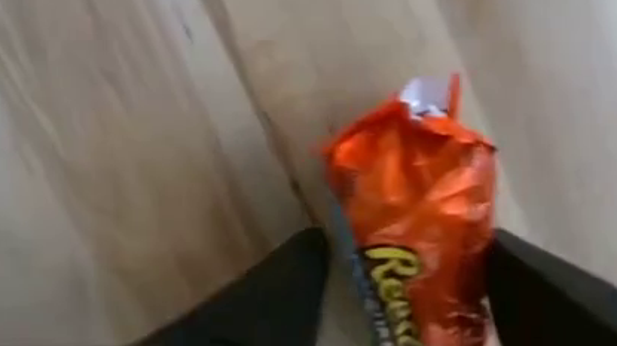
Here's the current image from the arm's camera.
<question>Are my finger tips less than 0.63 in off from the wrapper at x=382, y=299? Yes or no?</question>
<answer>No</answer>
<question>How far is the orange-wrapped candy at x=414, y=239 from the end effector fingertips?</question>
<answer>Something like 29 mm.</answer>
